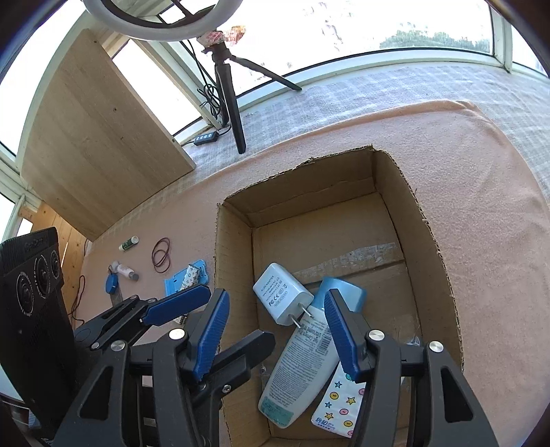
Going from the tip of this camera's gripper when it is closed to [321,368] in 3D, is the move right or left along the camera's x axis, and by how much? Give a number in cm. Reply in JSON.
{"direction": "right", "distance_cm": 3.4}

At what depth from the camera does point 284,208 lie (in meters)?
0.23

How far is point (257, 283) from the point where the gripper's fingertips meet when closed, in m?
0.07

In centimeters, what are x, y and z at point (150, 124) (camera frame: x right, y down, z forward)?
(-22.3, -20.4, 29.0)

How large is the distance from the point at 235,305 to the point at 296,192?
0.406 ft

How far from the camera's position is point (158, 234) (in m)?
0.35

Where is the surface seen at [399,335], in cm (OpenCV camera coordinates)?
(10.7, 8.3, 14.8)

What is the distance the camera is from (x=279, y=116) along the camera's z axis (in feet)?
1.13

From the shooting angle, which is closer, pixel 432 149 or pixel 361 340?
pixel 361 340

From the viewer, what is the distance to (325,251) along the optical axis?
0.677 ft

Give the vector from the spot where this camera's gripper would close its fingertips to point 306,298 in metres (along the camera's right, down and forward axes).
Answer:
(0.024, 0.013, 0.040)

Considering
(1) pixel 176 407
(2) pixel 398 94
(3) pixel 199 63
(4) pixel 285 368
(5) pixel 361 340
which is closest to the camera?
(1) pixel 176 407

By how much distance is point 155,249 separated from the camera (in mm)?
337

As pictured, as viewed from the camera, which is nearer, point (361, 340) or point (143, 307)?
point (361, 340)

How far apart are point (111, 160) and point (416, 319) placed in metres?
0.56

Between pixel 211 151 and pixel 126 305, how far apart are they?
13.28 inches

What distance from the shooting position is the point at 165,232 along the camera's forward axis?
342mm

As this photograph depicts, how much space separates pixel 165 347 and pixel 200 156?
0.41 meters

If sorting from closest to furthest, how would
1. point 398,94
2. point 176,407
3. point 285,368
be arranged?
point 176,407 < point 285,368 < point 398,94

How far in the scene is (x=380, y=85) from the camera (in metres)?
0.28

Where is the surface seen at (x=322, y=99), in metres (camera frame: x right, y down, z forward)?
(0.084, -0.248, 0.315)

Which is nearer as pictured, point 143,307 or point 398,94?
point 143,307

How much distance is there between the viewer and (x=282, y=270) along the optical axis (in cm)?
18.8

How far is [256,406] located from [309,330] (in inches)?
3.77

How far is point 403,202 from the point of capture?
15.0 cm

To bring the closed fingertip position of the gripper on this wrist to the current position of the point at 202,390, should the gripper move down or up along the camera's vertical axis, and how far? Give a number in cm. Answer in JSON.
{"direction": "down", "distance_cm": 2.7}

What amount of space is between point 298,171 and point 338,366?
16.8cm
